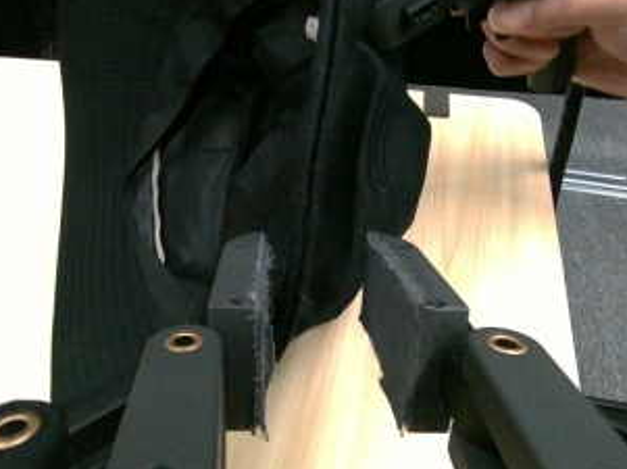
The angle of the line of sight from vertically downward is 42 deg.
